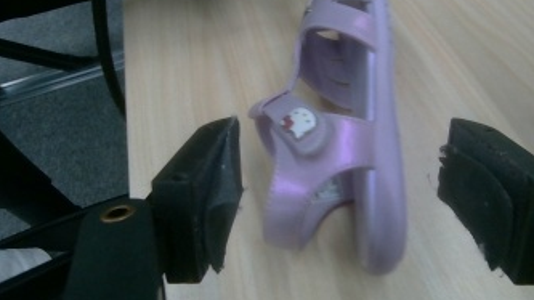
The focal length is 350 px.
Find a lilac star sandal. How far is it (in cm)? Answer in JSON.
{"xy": [335, 151], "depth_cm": 14.3}
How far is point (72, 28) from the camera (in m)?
1.297
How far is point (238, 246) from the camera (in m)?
0.184
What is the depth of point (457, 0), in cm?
27.3
